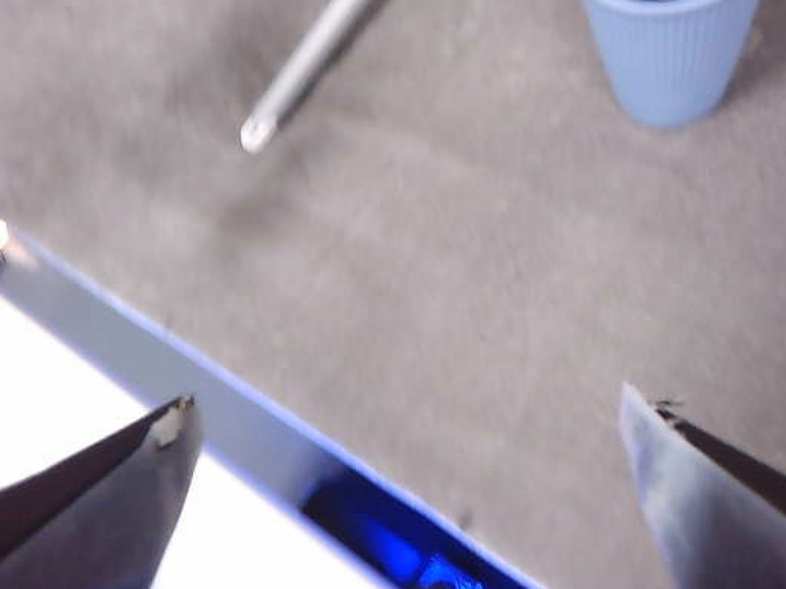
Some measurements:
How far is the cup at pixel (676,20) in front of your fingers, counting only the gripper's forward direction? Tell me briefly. Approximately 18.1 centimeters.
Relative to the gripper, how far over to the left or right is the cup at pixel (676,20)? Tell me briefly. Something like 10.6 centimeters right.
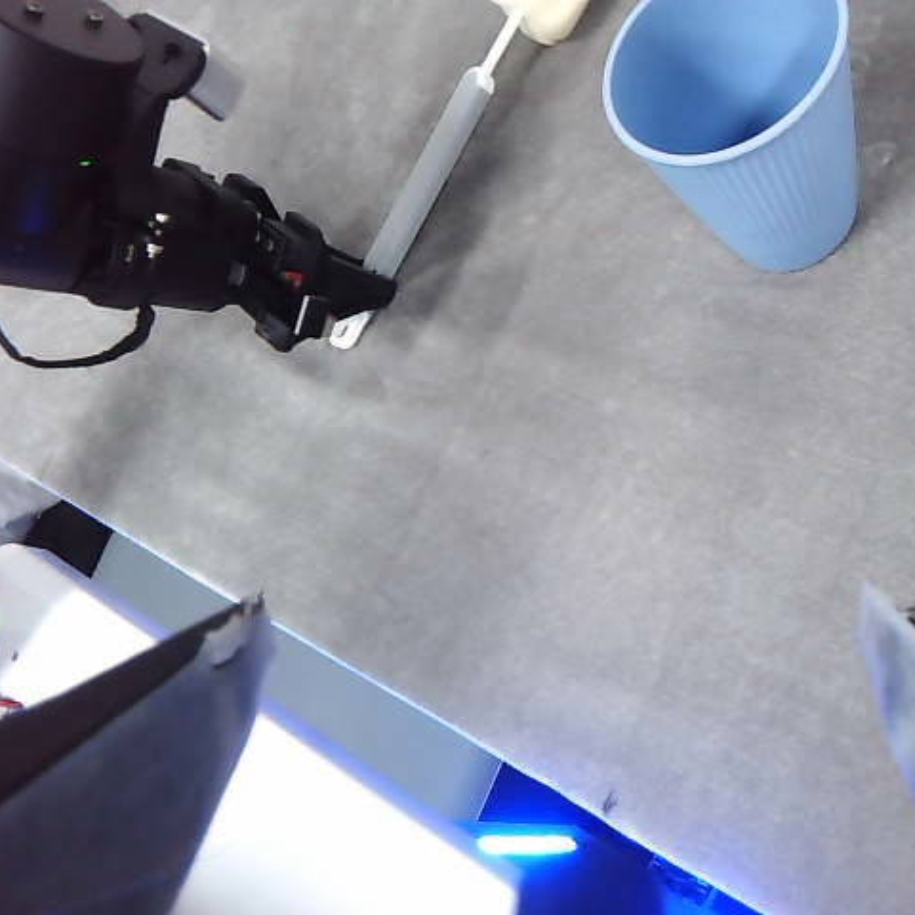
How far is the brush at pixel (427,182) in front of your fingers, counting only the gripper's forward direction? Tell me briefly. Approximately 36.9 centimeters.
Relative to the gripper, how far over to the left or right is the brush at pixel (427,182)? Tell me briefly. Something like 7.8 centimeters left.
